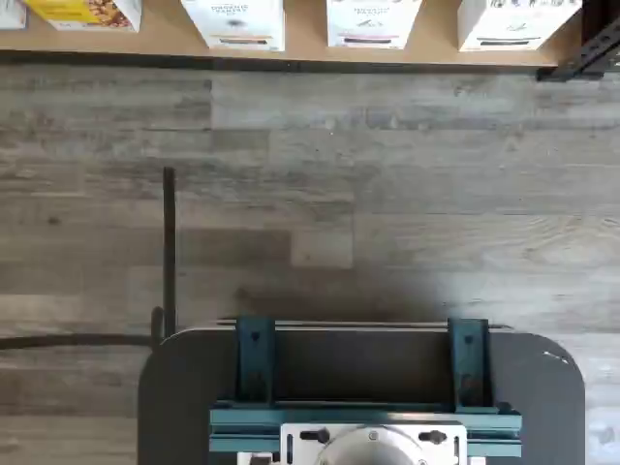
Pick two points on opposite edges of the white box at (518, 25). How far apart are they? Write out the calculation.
True span ≈ 14.6 cm
Endpoints: (458, 25), (561, 25)
Span in pixels = 561 − 458 = 103 px
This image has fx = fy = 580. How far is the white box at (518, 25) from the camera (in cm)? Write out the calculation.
Depth = focal length × true span ÷ span in pixels = 580 × 14.6 ÷ 103 = 82.2 cm
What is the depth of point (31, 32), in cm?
93.1
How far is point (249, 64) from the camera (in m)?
0.983
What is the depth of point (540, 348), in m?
0.660
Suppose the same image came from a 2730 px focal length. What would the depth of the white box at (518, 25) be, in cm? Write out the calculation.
Depth = focal length × true span ÷ span in pixels = 2730 × 14.6 ÷ 103 = 387.0 cm
